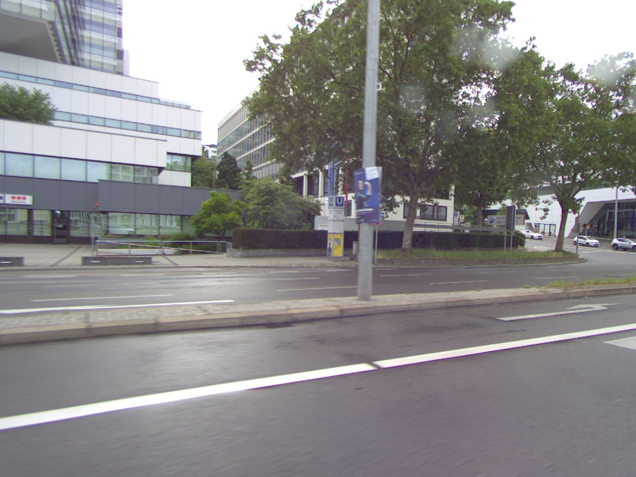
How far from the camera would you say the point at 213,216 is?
108ft

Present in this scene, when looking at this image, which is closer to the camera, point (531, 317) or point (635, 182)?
point (531, 317)

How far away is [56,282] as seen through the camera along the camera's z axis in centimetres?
1266

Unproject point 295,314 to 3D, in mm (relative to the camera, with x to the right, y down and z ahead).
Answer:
(-408, 1352, 7748)

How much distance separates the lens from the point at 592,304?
31.5ft

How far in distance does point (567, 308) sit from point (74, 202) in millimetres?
38419

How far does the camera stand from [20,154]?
35.3m

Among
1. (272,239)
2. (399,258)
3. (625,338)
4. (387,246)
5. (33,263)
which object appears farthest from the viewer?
(387,246)

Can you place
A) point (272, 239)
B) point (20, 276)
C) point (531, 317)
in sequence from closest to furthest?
point (531, 317) < point (20, 276) < point (272, 239)

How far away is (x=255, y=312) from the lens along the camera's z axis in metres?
7.40

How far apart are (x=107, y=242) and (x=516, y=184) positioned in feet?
105

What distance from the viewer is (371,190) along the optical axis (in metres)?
9.06

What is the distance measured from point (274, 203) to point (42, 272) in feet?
66.8

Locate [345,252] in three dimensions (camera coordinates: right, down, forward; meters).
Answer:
(2.05, 0.97, 30.27)

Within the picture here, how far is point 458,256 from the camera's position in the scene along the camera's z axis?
25647 millimetres

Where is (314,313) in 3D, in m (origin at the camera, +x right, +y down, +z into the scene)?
(-0.05, 1.38, 7.92)

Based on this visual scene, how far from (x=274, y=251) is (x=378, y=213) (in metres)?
19.4

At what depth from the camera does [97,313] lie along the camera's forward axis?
22.3 ft

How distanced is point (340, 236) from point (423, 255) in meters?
5.25

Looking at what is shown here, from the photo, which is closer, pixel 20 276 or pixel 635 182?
pixel 20 276

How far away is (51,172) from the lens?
119 feet

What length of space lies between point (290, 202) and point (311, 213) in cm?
207

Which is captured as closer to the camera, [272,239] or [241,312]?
[241,312]
